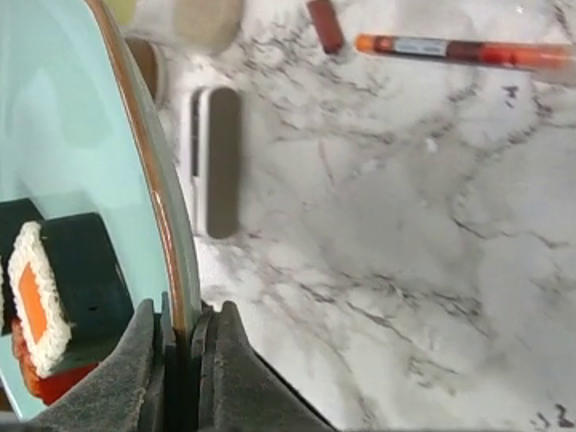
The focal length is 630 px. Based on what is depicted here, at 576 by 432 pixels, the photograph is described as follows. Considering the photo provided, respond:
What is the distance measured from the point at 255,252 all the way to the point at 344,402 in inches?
4.63

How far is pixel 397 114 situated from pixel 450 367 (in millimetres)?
128

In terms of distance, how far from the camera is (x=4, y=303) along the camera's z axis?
21.0cm

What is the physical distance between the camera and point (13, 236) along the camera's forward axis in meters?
0.214

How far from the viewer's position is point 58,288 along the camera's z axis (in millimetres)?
167

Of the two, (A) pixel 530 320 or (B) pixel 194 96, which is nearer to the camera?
(A) pixel 530 320

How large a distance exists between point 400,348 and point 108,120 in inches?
8.49

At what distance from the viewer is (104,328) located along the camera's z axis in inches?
6.71

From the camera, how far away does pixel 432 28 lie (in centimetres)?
30.9

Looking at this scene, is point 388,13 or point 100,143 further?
point 388,13

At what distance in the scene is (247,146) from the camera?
1.406ft

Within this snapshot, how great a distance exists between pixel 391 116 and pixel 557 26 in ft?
0.296

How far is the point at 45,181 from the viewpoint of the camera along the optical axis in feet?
0.717

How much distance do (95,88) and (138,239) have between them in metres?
0.045

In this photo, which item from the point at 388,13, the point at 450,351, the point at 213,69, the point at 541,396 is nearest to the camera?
the point at 541,396

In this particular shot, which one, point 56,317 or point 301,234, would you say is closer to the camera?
point 56,317

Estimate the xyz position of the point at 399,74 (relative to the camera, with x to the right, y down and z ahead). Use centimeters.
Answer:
(5.5, -7.1, 32.5)

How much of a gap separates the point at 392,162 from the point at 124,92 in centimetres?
22.6

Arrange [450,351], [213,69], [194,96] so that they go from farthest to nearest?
[213,69] > [194,96] > [450,351]

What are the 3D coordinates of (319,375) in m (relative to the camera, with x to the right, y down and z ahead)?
(0.019, 0.097, 0.384)

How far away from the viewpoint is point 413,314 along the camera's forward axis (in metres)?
0.325

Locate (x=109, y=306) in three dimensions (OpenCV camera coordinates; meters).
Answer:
(-0.050, 0.026, 0.173)

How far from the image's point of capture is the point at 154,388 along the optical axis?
8.9 cm
